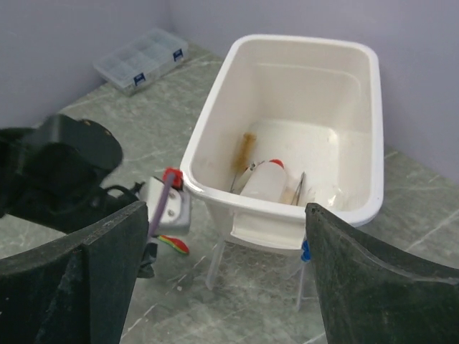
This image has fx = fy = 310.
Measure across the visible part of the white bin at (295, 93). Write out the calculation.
Real size ~ 23.6 cm
Edges: (189, 142), (383, 147)
Size in the image = sqrt((383 - 189)**2 + (147 - 142)**2) = 194 px
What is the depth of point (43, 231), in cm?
53.2
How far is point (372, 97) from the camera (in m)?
0.424
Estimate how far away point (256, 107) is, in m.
0.629
